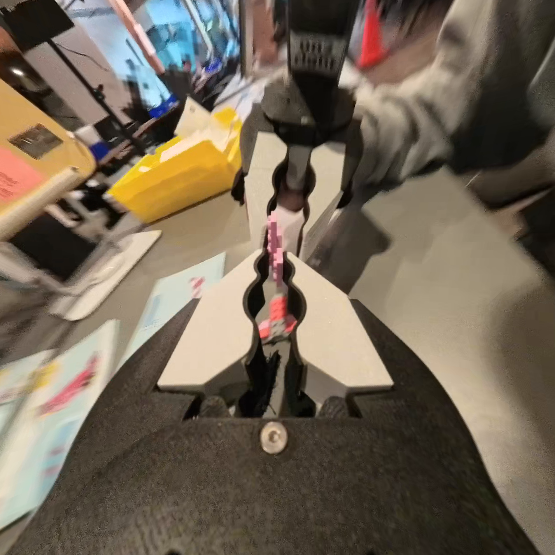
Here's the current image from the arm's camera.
Seen from the camera, the surface at column 16, row 286 lies further off than the surface at column 521, row 28 by about 114.9 inches.
Seen from the camera, the surface at column 164, row 106 lies further off than the surface at column 352, row 307 by about 119.4 inches.
The estimated depth of the surface at column 332, row 16 from the camera is 5.7 inches.
The range from the camera to the surface at column 530, row 337 is 5.6 inches.
The distance from the camera to the surface at column 478, row 381 is 5.5 inches.
The distance of the surface at column 332, row 16 from the surface at column 478, row 381 is about 9.3 inches.
The surface at column 521, row 28 lies at a distance from the surface at column 164, row 106 of about 156.2 inches.
